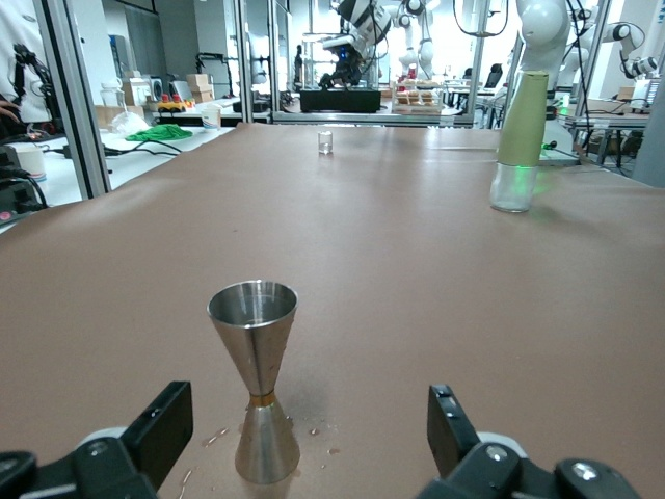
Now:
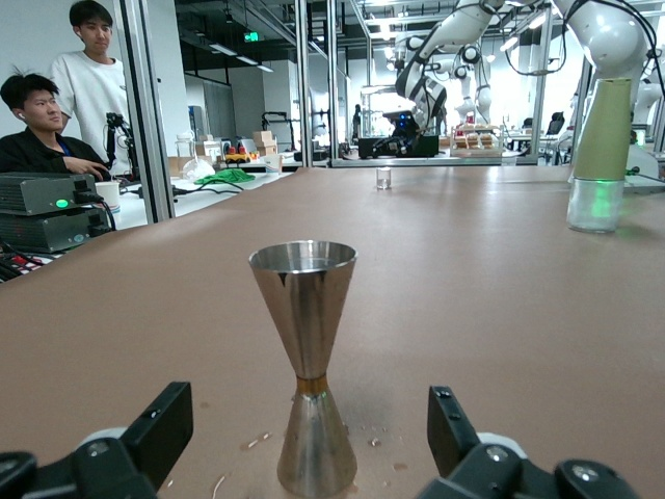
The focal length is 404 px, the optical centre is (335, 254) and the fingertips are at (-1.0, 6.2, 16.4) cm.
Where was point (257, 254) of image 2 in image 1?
[213, 299]
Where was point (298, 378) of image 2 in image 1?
[251, 394]
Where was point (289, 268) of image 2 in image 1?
[242, 311]
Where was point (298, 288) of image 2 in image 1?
[252, 336]
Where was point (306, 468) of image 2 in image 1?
[258, 462]
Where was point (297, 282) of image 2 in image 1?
[251, 332]
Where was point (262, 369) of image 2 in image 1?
[215, 366]
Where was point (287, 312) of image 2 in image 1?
[242, 351]
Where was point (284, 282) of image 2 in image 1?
[239, 332]
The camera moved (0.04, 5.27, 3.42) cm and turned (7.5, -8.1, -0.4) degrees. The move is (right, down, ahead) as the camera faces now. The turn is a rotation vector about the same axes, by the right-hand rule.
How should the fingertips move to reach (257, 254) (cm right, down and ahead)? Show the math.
Match in image 1: (213, 299)
Lens distortion: small
Without the rotation = (213, 299) rotated by (-7.5, 8.1, 0.4) degrees = (271, 351)
Disparity in y = 351 - 254 = 97 px
Pixels from centre = 351 - 254 = 97 px
Depth = (focal length * move down - pixels from centre * move ahead) / disparity = (404 * 5.27 - 97 * 3.42) / 97 = (2129.08 - 331.74) / 97 = 1797.34 / 97 = 18.5 cm
Right of the camera = (x - centre x) * depth / focal length = (257 - 335) * 18.5 / 404 = -3.6 cm
Down from the camera = (y - centre y) * depth / focal length = (254 - 254) * 18.5 / 404 = 0.0 cm
From the fingertips = (right, down, depth) - fingertips = (-3.6, 0.0, 18.5) - (-1.0, 6.2, 16.4) = (-2.6, -6.2, 2.1) cm
Between the fingers? no
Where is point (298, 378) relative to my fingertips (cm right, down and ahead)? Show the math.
Match in image 1: (251, 394)
Lens distortion: small
Without the rotation = (251, 394) rotated by (-7.5, 8.1, 0.4) degrees = (305, 453)
Disparity in y = 453 - 378 = 75 px
Pixels from centre = 453 - 254 = 199 px
Depth = (focal length * move down - pixels from centre * move ahead) / disparity = (404 * 5.27 - 199 * 3.42) / 75 = (2129.08 - 680.58) / 75 = 1448.5 / 75 = 19.3 cm
Right of the camera = (x - centre x) * depth / focal length = (298 - 335) * 19.3 / 404 = -1.8 cm
Down from the camera = (y - centre y) * depth / focal length = (378 - 254) * 19.3 / 404 = 5.9 cm
From the fingertips = (right, down, depth) - fingertips = (-1.8, 5.9, 19.3) - (-1.0, 6.2, 16.4) = (-0.8, -0.3, 2.9) cm
Between the fingers? no
